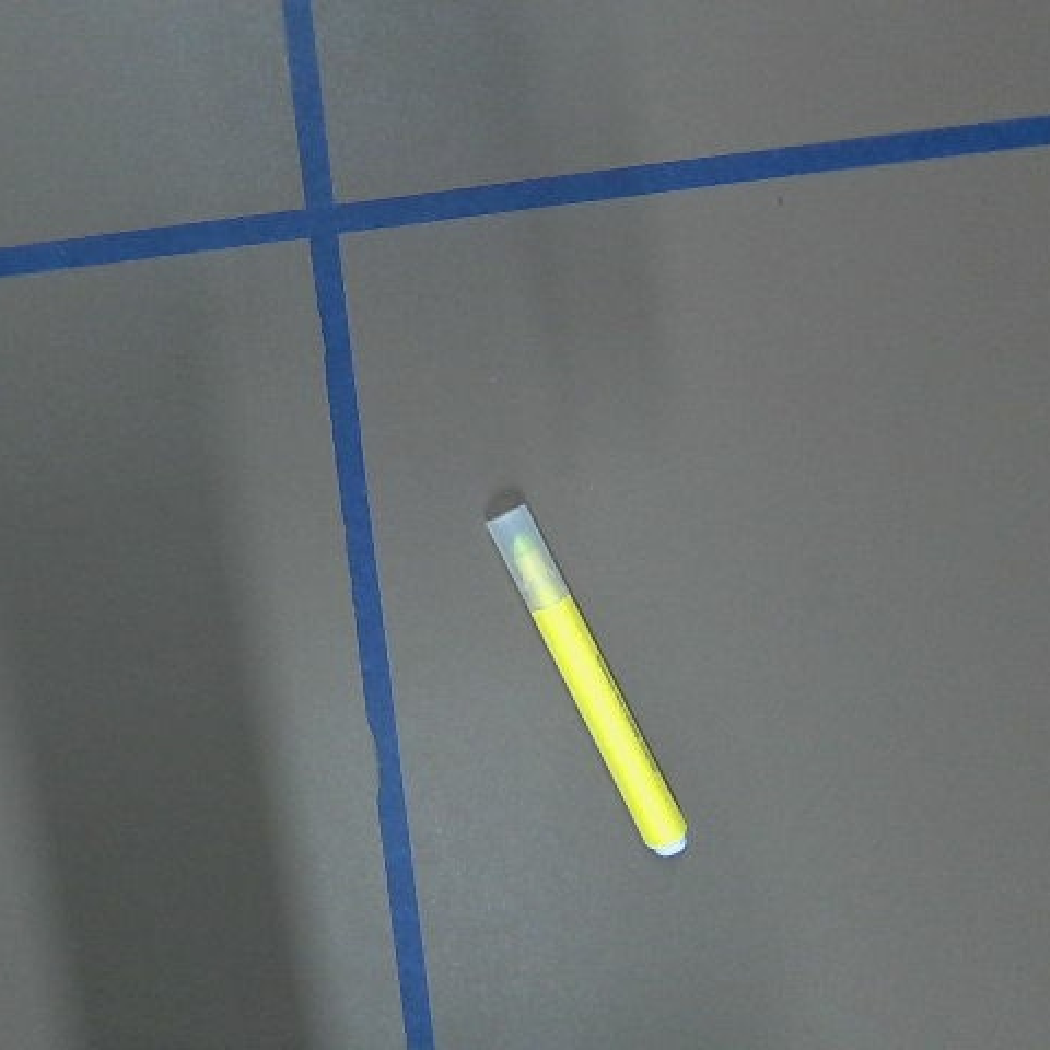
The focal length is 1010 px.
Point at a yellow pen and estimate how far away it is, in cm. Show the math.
Pixel: (646, 792)
Edges: (505, 512), (675, 852)
Size in the image = √((675 - 505)² + (852 - 512)²) = 380 px
Real size ≈ 13.7 cm
Depth = focal length × real size / size in the image = 1010 × 13.7 / 380 = 36.4 cm
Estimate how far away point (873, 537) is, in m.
0.361
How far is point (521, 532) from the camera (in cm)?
36.1
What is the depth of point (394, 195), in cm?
35.5
